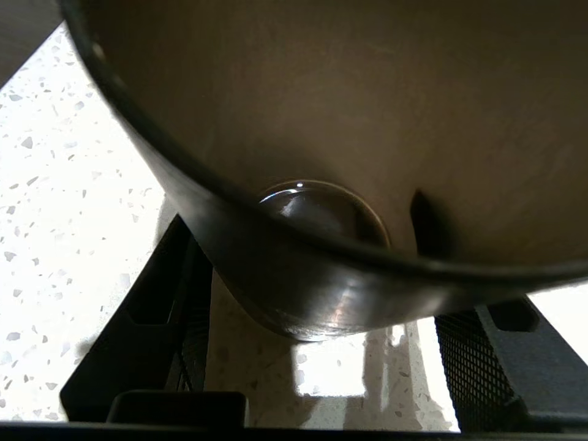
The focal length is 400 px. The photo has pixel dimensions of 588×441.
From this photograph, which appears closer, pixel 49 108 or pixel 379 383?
pixel 379 383

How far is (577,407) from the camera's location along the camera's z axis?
0.206 ft

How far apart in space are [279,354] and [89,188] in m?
0.094

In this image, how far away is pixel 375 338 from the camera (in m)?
0.135

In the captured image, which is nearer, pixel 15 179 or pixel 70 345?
pixel 70 345

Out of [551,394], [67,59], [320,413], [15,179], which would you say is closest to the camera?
[551,394]

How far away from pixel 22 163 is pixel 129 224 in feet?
0.167

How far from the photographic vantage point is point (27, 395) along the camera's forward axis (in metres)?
0.119

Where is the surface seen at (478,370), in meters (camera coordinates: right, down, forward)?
(0.035, 0.029, 0.077)

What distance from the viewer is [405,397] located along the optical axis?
127mm

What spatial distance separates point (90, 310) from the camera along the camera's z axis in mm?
131

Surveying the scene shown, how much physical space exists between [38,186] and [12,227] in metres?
0.018

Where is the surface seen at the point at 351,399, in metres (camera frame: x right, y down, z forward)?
(0.018, 0.057, 0.126)

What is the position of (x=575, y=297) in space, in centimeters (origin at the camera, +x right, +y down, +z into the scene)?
(10.2, 2.8, 14.7)

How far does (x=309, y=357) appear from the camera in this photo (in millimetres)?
130

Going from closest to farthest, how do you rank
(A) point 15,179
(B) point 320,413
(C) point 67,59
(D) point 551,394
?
(D) point 551,394, (B) point 320,413, (A) point 15,179, (C) point 67,59

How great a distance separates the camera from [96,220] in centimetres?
14.5

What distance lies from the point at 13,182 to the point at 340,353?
0.135 metres

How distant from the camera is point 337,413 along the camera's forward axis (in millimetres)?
124

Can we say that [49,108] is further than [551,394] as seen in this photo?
Yes

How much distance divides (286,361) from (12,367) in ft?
0.282

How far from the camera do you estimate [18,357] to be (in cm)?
12.3
